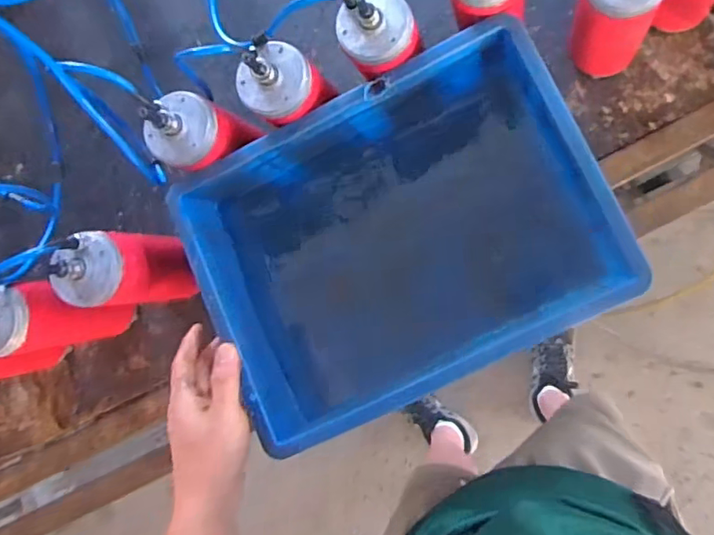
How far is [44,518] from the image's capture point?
837 millimetres

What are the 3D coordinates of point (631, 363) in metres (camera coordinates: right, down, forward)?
(0.690, 0.239, 1.267)

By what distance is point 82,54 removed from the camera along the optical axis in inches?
30.88

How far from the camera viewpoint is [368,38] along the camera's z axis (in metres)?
0.490

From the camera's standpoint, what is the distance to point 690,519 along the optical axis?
3.931 feet

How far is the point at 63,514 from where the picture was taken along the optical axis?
0.814 m

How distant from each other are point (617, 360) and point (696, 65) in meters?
0.915

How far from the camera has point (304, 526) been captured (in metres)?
1.465

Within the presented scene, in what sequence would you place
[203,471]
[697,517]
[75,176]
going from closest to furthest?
[203,471], [75,176], [697,517]

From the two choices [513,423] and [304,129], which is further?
[513,423]

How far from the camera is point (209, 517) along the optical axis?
479mm

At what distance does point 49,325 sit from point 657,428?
4.163 ft

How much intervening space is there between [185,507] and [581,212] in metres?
0.448

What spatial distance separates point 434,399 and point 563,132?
99.6 cm

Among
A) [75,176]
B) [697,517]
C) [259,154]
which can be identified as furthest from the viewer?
[697,517]

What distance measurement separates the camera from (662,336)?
4.082 feet

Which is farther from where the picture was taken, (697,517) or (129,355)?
(697,517)

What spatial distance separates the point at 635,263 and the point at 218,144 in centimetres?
41.9

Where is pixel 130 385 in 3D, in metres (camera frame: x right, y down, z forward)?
(-0.285, 0.147, 0.760)

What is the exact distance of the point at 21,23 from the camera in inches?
27.75

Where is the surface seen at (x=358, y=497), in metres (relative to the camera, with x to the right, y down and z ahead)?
(0.019, 0.586, 1.452)

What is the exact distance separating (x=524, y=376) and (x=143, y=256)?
3.294 feet
